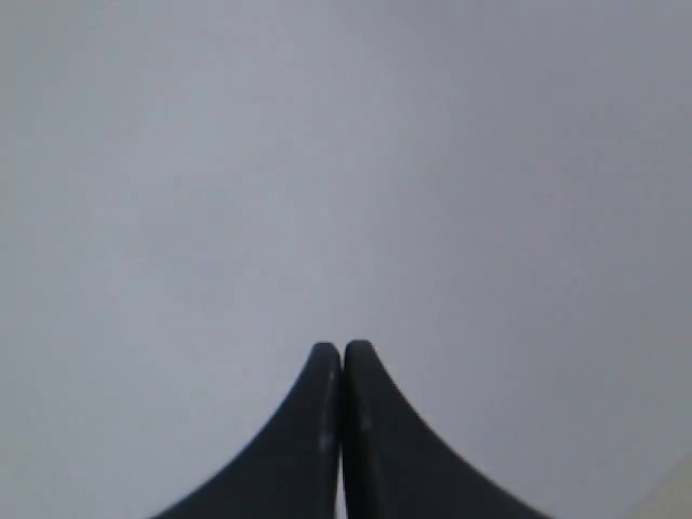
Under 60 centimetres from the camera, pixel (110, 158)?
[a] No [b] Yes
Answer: b
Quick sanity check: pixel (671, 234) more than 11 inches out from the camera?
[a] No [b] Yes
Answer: b
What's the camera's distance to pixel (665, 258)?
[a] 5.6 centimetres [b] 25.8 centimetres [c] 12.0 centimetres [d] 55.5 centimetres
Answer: d
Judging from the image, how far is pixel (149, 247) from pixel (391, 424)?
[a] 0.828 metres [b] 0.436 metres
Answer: b
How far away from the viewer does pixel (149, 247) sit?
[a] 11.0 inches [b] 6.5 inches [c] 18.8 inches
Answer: c
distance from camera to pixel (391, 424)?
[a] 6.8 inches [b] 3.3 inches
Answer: b
